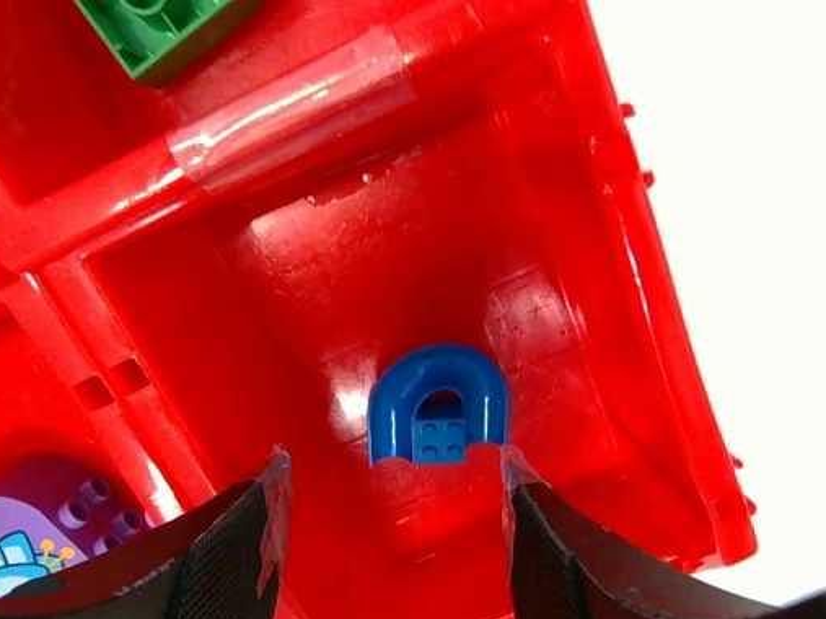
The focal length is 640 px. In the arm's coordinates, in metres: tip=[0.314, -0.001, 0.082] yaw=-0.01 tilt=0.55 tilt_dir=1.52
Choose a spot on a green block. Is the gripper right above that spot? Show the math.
Green block: at (155, 36)
Going straight down, the gripper lands at: (399, 395)
Error right in the image ≈ -0.062 m
Error up in the image ≈ 0.099 m
Image right, in the arm's axes = (cos(yaw), sin(yaw)) = (cos(-0.01), sin(-0.01)) = (1.000, -0.010)
Image up, in the arm's axes = (-sin(yaw), cos(yaw)) = (0.010, 1.000)
Move = error right · image right + error up · image up = -0.062 · (1.000, -0.010) + 0.099 · (0.010, 1.000) = (-0.061, 0.100) m
Goal = tip + move = (0.314, -0.001) + (-0.061, 0.100) = (0.253, 0.099) m
Distance to move = √((-0.061)² + 0.100²) = 0.117 m
Lined up (within 0.02 m)? 0.117 ≥ 0.02, so no
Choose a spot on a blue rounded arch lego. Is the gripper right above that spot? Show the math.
Blue rounded arch lego: at (439, 403)
Going straight down, the gripper lands at: (399, 395)
Error right in the image ≈ 0.013 m
Error up in the image ≈ -0.006 m
Image right, in the arm's axes = (cos(yaw), sin(yaw)) = (cos(-0.01), sin(-0.01)) = (1.000, -0.010)
Image up, in the arm's axes = (-sin(yaw), cos(yaw)) = (0.010, 1.000)
Move = error right · image right + error up · image up = 0.013 · (1.000, -0.010) + (-0.006) · (0.010, 1.000) = (0.013, -0.006) m
Goal = tip + move = (0.314, -0.001) + (0.013, -0.006) = (0.327, -0.007) m
Distance to move = √(0.013² + (-0.006)²) = 0.014 m
Lined up (within 0.02 m)? 0.014 < 0.02, so yes
